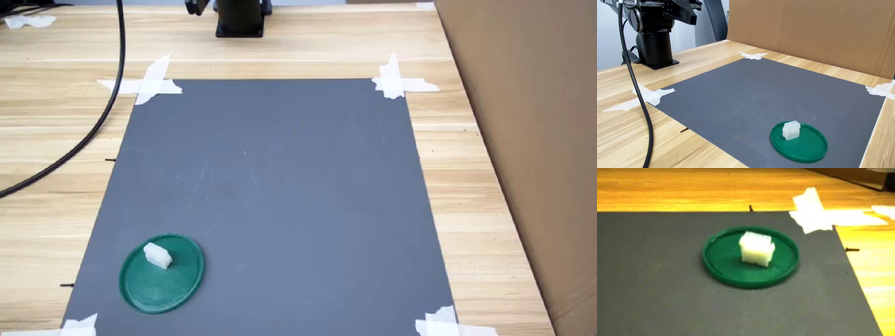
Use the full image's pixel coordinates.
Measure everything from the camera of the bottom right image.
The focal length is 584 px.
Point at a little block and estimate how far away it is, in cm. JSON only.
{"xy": [755, 247], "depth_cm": 53.5}
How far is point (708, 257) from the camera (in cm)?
55.0
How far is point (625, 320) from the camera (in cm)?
46.9
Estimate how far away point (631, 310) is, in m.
0.48
